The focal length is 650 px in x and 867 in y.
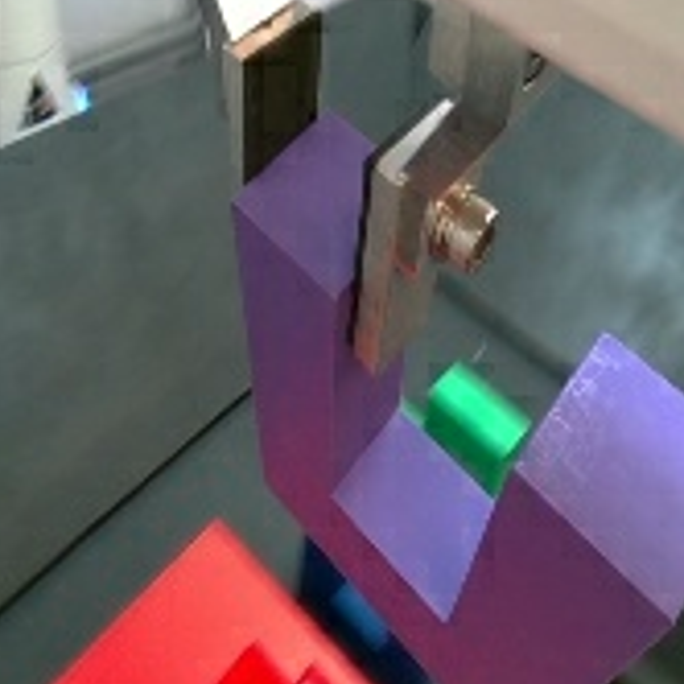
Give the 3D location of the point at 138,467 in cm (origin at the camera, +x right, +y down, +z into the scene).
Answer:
(-15.5, 7.2, 47.5)

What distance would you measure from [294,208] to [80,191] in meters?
0.381

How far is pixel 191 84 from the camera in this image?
0.536 metres

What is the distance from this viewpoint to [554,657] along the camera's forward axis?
5.16 inches

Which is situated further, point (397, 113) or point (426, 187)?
point (397, 113)

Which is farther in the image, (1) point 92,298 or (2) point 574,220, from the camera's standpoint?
(2) point 574,220

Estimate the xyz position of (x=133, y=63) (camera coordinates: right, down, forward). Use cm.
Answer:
(-31.4, -31.4, 96.6)

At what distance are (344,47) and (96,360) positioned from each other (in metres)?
0.355

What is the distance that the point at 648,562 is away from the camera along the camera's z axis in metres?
0.105

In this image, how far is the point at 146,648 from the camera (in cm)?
35.1

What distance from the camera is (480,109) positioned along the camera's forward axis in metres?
0.106

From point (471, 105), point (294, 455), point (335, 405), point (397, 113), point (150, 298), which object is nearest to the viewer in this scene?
point (471, 105)

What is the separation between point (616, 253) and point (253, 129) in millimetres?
564

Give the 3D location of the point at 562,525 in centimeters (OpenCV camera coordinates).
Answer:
(3.6, 2.3, 10.9)

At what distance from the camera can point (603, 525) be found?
108 millimetres

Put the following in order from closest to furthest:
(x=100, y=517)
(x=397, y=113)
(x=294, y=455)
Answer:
(x=294, y=455) < (x=100, y=517) < (x=397, y=113)

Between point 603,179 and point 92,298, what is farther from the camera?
point 603,179

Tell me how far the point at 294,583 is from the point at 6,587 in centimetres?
19.6

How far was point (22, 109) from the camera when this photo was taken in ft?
1.824

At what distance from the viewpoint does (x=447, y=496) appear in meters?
0.180

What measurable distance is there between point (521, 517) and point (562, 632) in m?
0.021

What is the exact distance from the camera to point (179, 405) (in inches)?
19.85

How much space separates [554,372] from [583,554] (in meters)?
0.550
